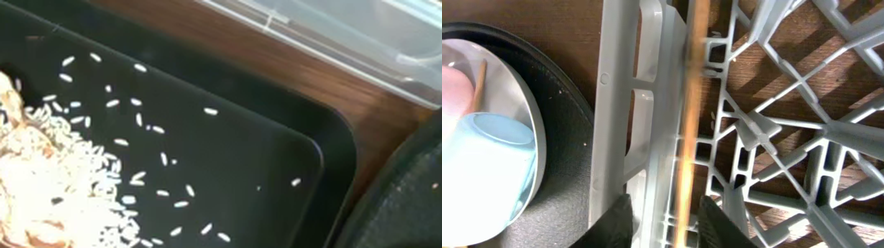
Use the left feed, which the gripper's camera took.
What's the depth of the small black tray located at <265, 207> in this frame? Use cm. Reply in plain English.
That's 28.1 cm.
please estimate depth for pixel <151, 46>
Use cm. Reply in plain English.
About 28.2 cm.
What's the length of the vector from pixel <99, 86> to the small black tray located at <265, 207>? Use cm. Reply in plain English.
About 11.0 cm apart.
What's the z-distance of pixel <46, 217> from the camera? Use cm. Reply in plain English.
I'd say 27.4 cm.
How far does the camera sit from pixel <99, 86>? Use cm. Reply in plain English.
Roughly 29.4 cm from the viewpoint.
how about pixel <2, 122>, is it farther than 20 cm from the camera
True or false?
True
